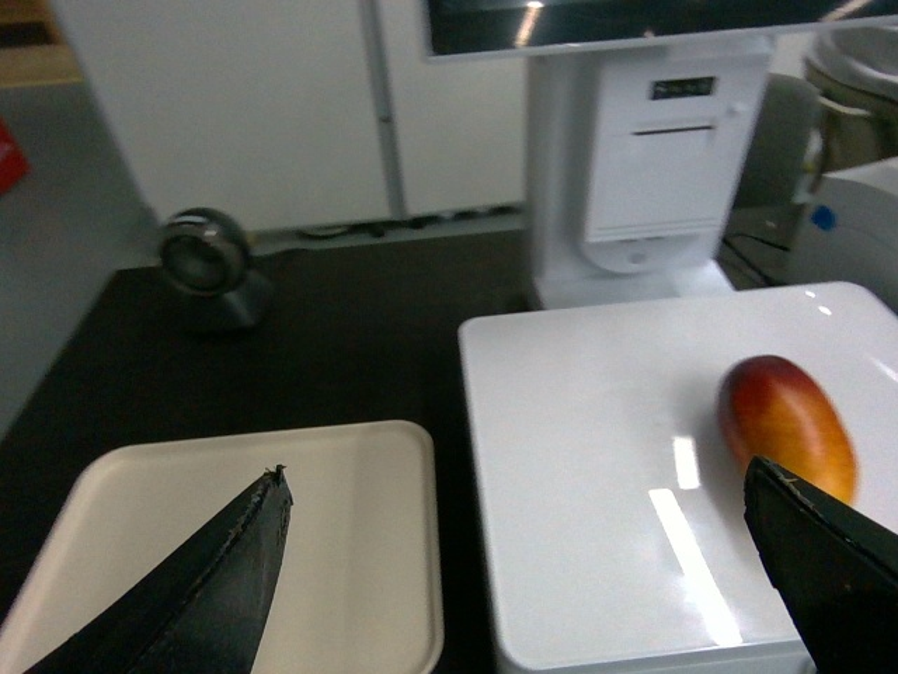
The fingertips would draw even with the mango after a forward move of 18 centimetres.
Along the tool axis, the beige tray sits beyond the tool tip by 20 centimetres.
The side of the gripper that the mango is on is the right.
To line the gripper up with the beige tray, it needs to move 9 centimetres left.
